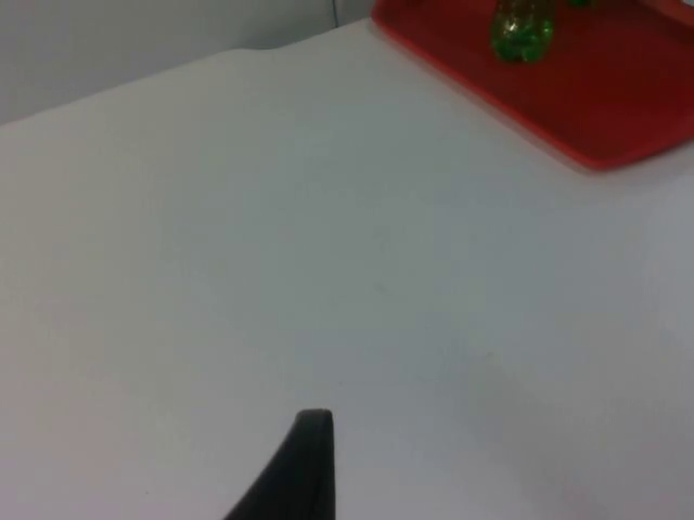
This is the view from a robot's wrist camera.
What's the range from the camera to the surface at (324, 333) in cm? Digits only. 48.0
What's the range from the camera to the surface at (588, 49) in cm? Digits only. 68.0
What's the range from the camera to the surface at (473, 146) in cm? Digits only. 60.1
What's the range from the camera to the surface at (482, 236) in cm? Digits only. 52.9
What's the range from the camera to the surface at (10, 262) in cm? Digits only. 55.4
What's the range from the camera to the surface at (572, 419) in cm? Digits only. 42.1
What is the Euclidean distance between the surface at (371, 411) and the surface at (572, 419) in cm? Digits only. 12.6
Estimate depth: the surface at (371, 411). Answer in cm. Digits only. 43.6
